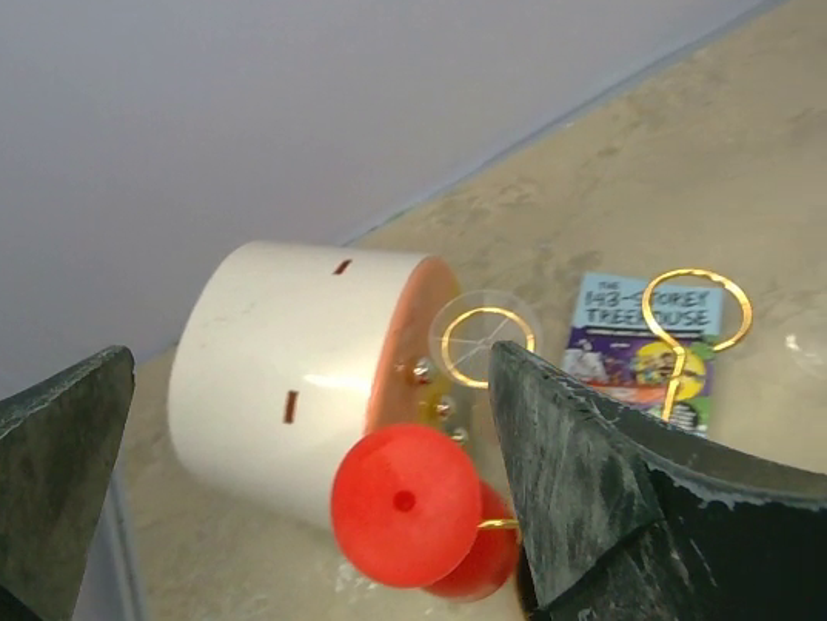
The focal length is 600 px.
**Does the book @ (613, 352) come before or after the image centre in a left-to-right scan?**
after

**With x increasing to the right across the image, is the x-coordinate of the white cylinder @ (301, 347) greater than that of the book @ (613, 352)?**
no

